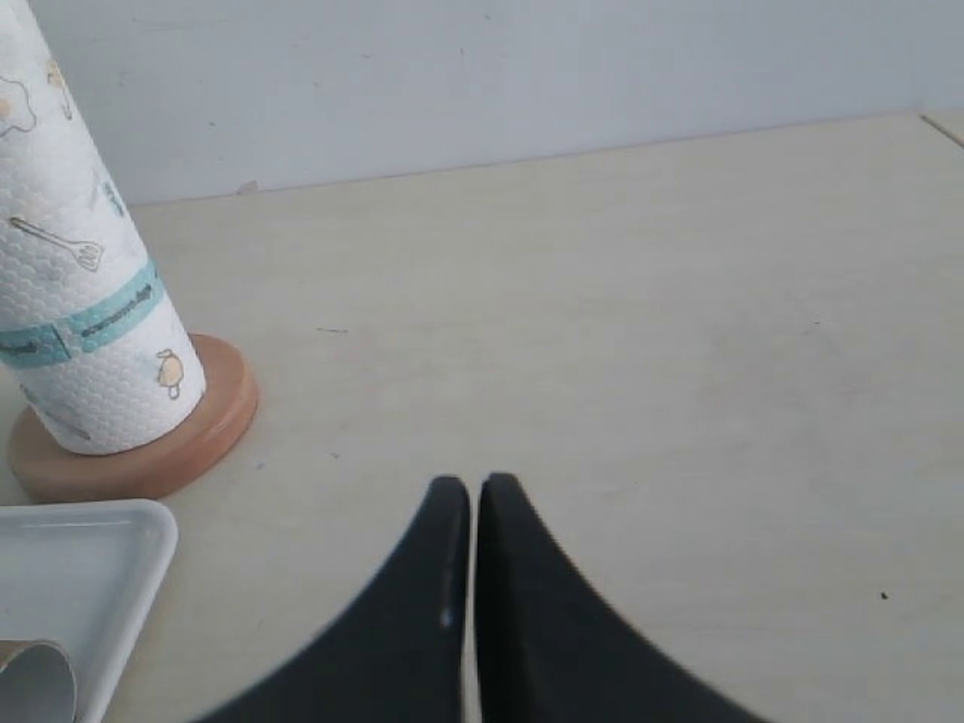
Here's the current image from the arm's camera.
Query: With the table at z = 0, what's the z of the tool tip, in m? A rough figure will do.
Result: around 0.17m
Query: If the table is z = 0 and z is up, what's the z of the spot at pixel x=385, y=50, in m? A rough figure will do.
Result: around 0.11m
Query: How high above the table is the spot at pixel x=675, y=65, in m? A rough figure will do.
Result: around 0.07m
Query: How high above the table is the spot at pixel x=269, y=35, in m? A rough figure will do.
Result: around 0.13m
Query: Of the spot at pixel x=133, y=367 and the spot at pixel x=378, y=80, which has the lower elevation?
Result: the spot at pixel x=133, y=367
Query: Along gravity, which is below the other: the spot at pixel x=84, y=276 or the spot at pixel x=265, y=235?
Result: the spot at pixel x=265, y=235
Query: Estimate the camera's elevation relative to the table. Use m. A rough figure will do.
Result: around 0.26m
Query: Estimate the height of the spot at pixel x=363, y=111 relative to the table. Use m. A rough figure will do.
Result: around 0.06m
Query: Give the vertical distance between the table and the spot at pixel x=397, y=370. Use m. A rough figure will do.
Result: around 0.00m
